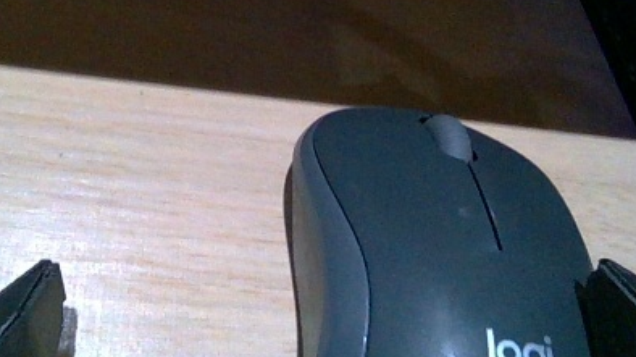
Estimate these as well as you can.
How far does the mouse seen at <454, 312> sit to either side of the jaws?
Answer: Right: 21 mm.
